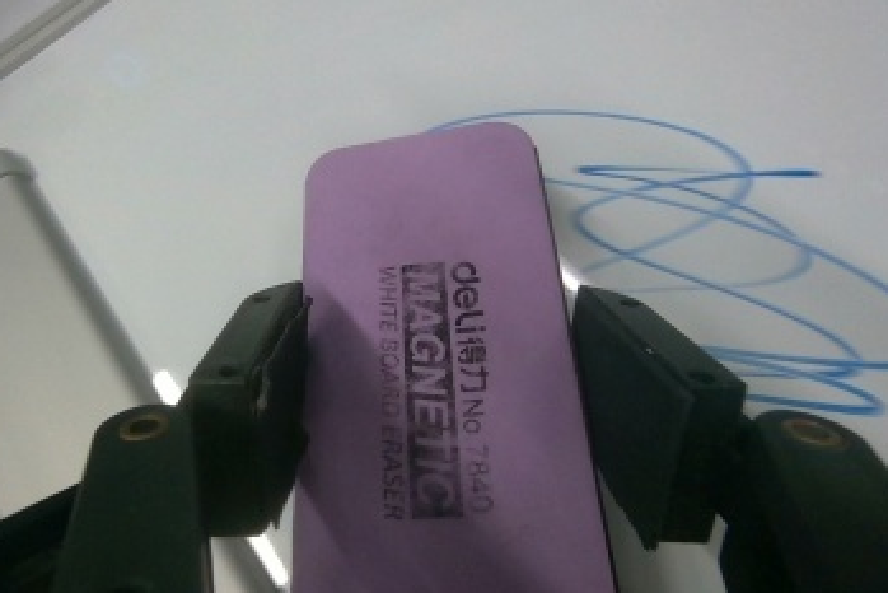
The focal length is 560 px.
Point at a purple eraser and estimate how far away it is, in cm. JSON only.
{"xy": [449, 510], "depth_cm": 7.8}
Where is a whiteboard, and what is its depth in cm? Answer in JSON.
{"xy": [718, 113], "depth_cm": 14.0}
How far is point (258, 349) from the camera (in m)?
0.07
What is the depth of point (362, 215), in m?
0.10
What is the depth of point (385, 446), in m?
0.08
